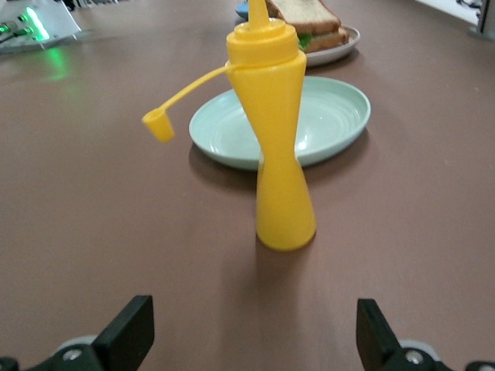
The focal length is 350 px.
Where is the bottle @ (265, 65) left-right relative to the gripper fingers, and how far? Reply in plain English. Roughly 0.003 meters to the right for the bottle @ (265, 65).
Relative to where the hand is now, is the mint green plate @ (335, 109) left or right? Reply in plain English. It's right for the mint green plate @ (335, 109).
Would a 0.4 meters advance of the TCP along its approach vector fall short of the mint green plate @ (335, 109)? No.
how far forward along the gripper's pointing direction is the bottle @ (265, 65) relative to the finger tips
Reply in plain English. Still 0.033 meters.
